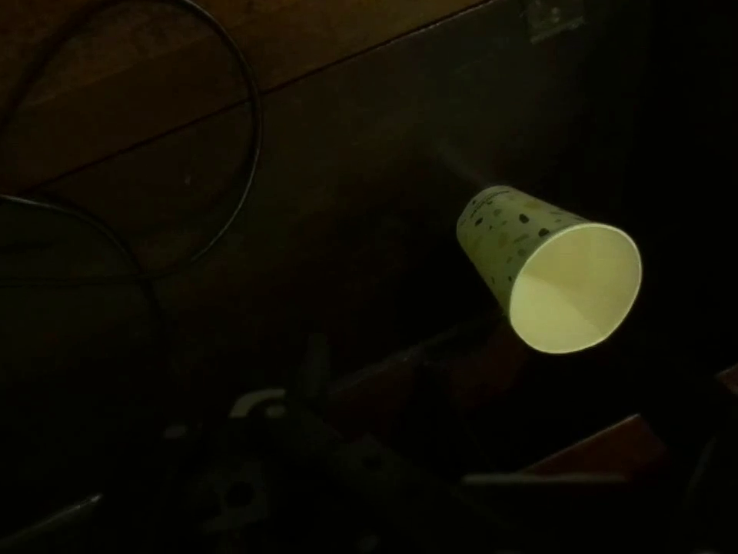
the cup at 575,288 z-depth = 0.36 m
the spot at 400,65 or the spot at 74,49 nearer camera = the spot at 74,49
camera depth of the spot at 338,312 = 0.42 m
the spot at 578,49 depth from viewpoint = 0.39 m
